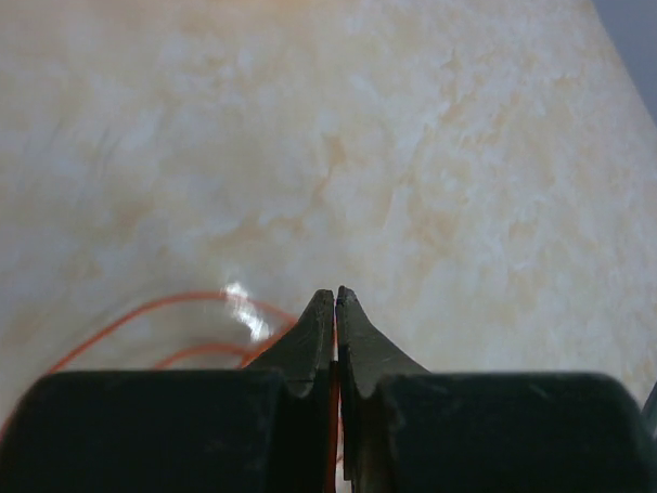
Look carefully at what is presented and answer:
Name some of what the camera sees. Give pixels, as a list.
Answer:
- orange-red cable [141,310]

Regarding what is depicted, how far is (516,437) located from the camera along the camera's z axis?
0.030 metres

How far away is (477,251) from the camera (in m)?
0.272

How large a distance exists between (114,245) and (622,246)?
398 mm

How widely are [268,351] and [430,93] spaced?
249mm

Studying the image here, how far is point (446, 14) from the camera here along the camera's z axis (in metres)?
0.319

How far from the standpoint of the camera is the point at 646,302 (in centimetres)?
36.3

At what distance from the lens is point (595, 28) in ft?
1.481

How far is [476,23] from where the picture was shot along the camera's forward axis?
33.7 cm

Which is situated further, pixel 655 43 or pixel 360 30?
pixel 655 43

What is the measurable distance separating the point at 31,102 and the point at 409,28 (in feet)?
0.770

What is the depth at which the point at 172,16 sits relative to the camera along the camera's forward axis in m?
0.206

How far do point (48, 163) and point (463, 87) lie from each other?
26.6cm

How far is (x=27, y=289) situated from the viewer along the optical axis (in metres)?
0.152

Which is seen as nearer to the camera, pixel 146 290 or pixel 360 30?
pixel 146 290

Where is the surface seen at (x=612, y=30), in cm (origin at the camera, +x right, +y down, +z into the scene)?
(32.3, -24.6, 47.2)

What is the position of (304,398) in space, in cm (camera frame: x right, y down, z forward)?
(-0.2, 1.5, 4.2)

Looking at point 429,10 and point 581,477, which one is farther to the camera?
point 429,10
